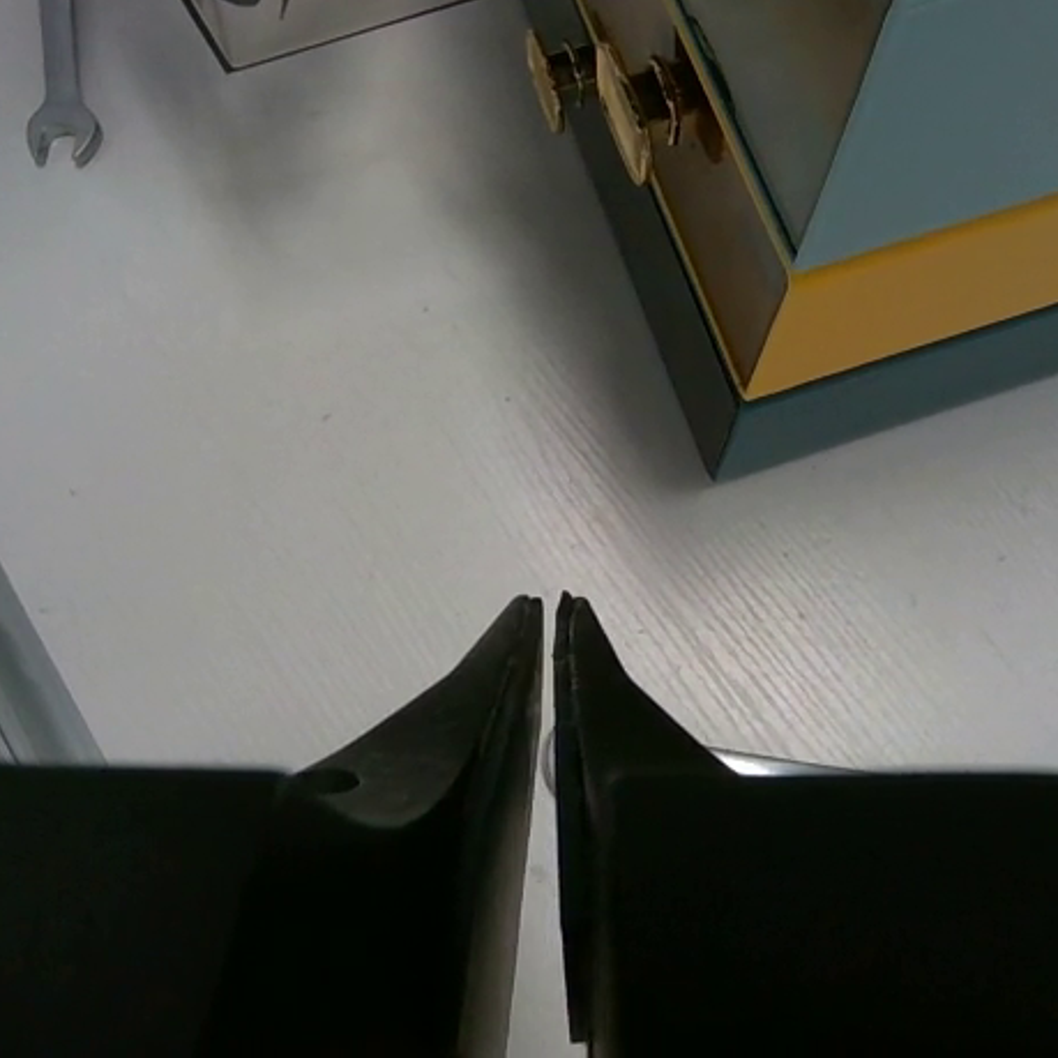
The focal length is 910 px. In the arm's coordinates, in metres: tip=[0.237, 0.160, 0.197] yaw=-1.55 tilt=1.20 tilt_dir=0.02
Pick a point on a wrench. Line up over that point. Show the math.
Wrench: at (63, 114)
Going straight down, the gripper lands at: (568, 724)
Gap right in the picture ≈ -0.227 m
Gap up in the picture ≈ 0.259 m
Picture right, in the arm's axes = (cos(yaw), sin(yaw)) = (cos(-1.55), sin(-1.55)) = (0.021, -1.000)
Picture up, in the arm's axes = (-sin(yaw), cos(yaw)) = (1.000, 0.021)
Move = gap right × picture right + gap up × picture up = -0.227 × (0.021, -1.000) + 0.259 × (1.000, 0.021) = (0.254, 0.232) m
Target = tip + move = (0.237, 0.160) + (0.254, 0.232) = (0.491, 0.392) m
Length of the move = √(0.254² + 0.232²) = 0.344 m
Lined up to begin with (within 0.02 m)? 0.344 ≥ 0.02, so no
